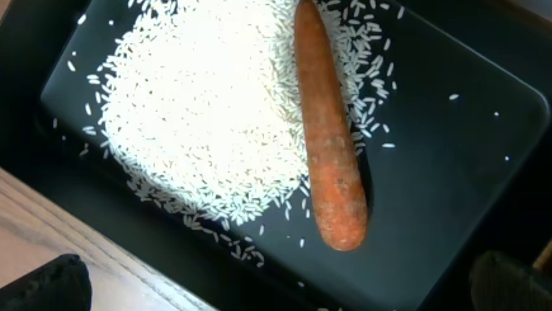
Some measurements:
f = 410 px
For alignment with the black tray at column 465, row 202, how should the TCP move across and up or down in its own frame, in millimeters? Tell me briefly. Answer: You'd move 102 mm right and 61 mm down.
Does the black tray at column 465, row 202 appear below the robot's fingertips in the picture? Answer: No.
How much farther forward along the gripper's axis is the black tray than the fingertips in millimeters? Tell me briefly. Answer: Around 112 mm to go.
